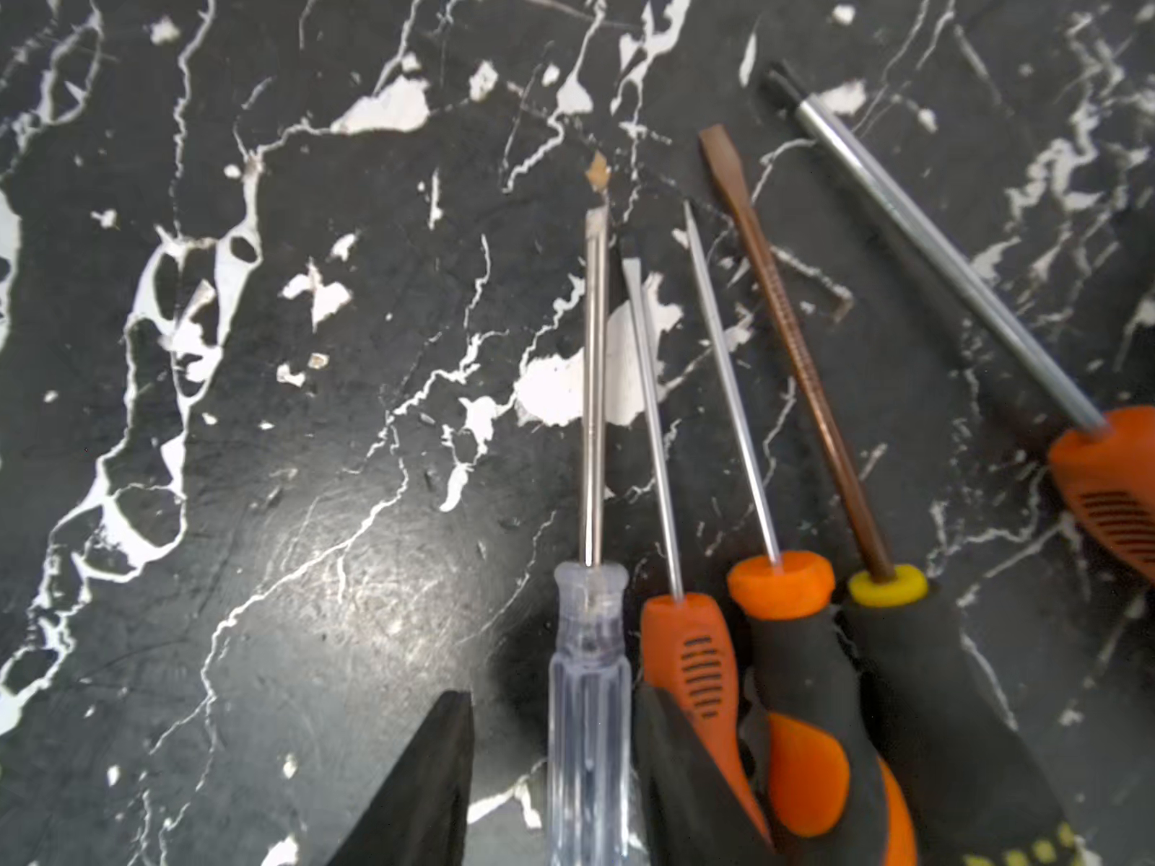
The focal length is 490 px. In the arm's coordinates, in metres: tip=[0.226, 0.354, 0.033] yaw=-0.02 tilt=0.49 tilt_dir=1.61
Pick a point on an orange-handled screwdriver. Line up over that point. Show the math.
Orange-handled screwdriver: pixel (691, 651)
Going straight down, the gripper lands at: (561, 686)
Error right in the image: about 0.026 m
Error up in the image: about 0.012 m
Image right, in the arm's axes = (cos(yaw), sin(yaw)) = (cos(-0.02), sin(-0.02)) = (1.000, -0.020)
Image up, in the arm's axes = (-sin(yaw), cos(yaw)) = (0.020, 1.000)
Move = error right * image right + error up * image up = 0.026 * (1.000, -0.020) + 0.012 * (0.020, 1.000) = (0.026, 0.011) m
Target = tip + move = (0.226, 0.354) + (0.026, 0.011) = (0.252, 0.365) m
Distance to move = sqrt(0.026^2 + 0.011^2) = 0.028 m
Already lined up (within 0.02 m)? 0.028 >= 0.02, so no
